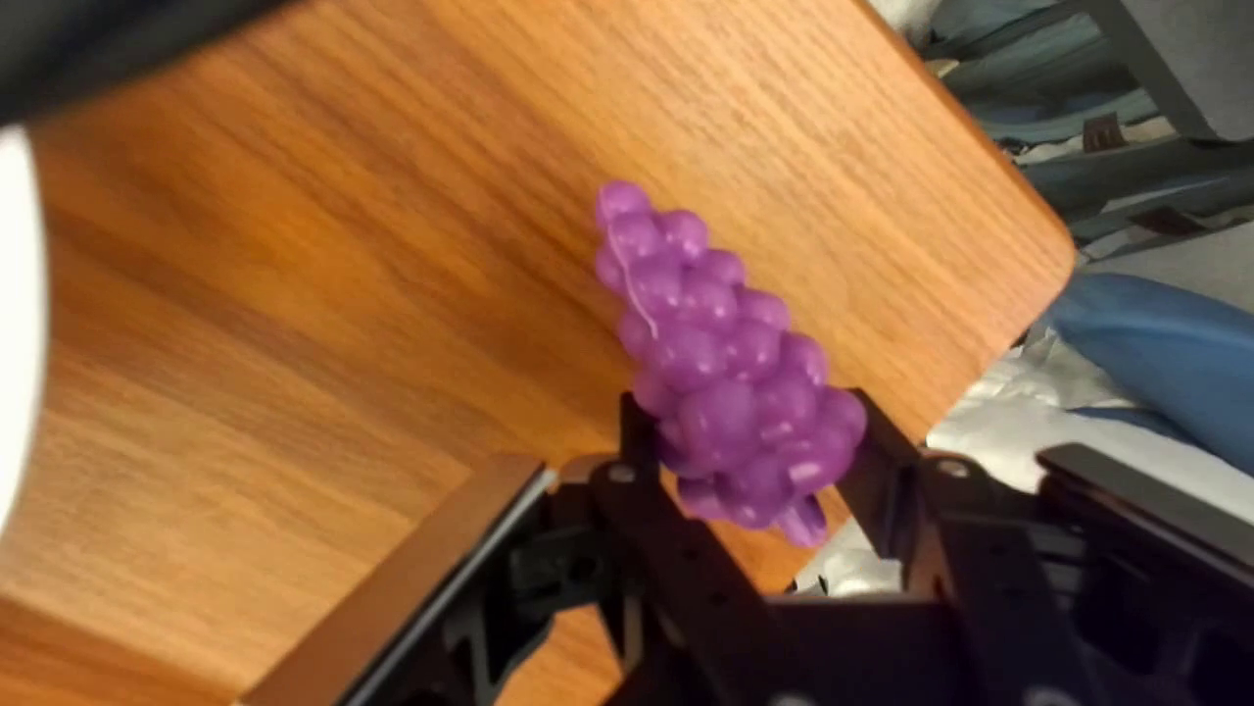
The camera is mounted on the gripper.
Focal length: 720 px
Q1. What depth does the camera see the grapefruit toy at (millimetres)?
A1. 144 mm

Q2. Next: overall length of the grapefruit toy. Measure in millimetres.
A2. 78 mm

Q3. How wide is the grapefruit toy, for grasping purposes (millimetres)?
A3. 36 mm

